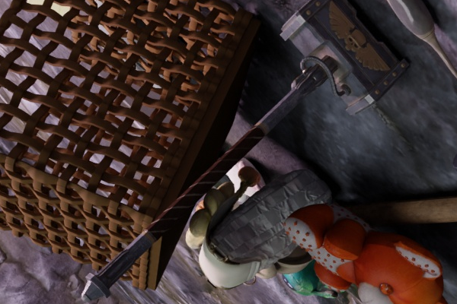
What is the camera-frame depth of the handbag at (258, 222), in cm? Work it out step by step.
Edges: (197, 260), (330, 192)
Actual size across the line of sight ≈ 18.1 cm
Size in the image = sqrt((330 - 197)^2 + (260 - 192)^2) = 149 px
Focal length ≈ 700 px
Depth = focal length * actual size / size in the image = 700 * 18.1 / 149 = 85.0 cm
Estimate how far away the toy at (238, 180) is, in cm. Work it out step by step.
Edges: (234, 164), (254, 193)
Actual size across the line of sight ≈ 4.8 cm
Size in the image = sqrt((254 - 234)^2 + (193 - 164)^2) = 35 px
Depth = focal length * actual size / size in the image = 700 * 4.8 / 35 = 96.0 cm
